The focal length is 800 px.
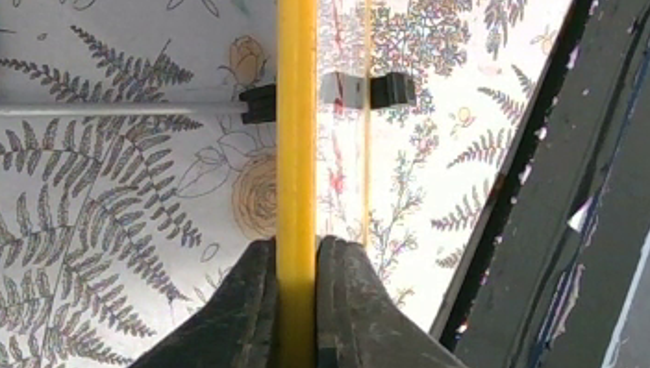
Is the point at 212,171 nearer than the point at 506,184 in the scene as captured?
Yes

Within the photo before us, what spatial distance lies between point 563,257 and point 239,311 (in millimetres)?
377

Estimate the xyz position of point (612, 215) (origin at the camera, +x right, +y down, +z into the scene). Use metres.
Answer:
(0.169, 0.018, 0.470)

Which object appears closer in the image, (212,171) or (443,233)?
(212,171)

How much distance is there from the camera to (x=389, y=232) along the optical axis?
371 millimetres

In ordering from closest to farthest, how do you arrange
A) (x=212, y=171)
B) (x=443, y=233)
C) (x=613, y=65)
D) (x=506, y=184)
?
(x=212, y=171)
(x=443, y=233)
(x=506, y=184)
(x=613, y=65)

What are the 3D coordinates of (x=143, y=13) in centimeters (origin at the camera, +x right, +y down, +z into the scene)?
(-6.7, -6.3, 29.1)

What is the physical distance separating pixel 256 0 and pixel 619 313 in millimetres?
302

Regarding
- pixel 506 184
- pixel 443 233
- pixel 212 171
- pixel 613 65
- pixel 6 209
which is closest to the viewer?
pixel 6 209

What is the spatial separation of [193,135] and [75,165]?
0.048 metres

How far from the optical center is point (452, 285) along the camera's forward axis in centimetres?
39.8

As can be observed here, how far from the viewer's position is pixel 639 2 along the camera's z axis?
0.475 metres

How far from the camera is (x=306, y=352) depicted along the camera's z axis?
11.2cm

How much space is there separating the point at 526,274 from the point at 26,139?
0.272 meters

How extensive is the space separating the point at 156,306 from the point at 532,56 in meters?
0.240

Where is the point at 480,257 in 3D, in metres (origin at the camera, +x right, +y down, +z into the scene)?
(0.080, 0.038, 0.410)

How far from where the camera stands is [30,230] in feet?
0.894

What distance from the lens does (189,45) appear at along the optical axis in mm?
302

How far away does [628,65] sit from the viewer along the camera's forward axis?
472 millimetres

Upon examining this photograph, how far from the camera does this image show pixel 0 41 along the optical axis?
262mm

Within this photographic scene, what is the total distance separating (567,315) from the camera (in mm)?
448

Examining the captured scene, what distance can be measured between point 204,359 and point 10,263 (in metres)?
0.207
